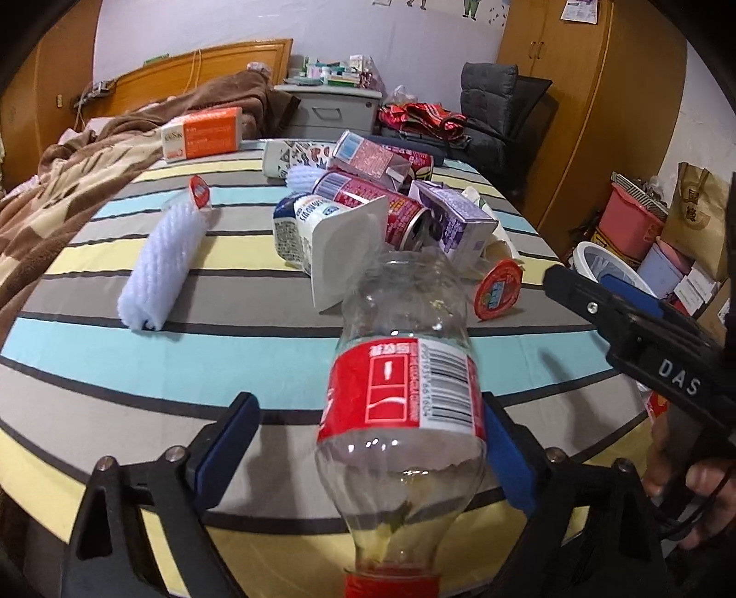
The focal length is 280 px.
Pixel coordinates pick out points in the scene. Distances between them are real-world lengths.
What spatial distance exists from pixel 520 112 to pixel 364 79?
642 millimetres

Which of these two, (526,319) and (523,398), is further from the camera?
(526,319)

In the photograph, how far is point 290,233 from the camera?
0.543 ft

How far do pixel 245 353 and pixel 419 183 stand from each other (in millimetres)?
180

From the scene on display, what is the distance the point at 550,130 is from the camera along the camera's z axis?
26.57 inches

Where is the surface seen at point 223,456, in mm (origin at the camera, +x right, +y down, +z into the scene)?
(-46, 46, 75)

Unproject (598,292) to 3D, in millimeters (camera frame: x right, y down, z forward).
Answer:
(106, -11, 95)

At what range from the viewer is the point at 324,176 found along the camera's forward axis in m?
0.20

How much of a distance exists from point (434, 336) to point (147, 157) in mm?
757

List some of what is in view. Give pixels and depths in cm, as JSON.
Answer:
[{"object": "striped bed", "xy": [137, 368], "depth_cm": 11.8}, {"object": "bottle", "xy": [405, 391], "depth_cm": 7.7}]

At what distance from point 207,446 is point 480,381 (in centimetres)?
14.1

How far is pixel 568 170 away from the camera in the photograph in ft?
2.15

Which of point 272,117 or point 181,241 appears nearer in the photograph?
point 181,241

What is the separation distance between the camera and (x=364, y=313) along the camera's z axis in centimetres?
10.6

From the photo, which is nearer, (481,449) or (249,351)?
(481,449)

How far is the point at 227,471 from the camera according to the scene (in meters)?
0.08

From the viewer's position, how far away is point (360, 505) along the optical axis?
0.07 m

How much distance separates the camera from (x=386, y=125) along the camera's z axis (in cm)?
83.0
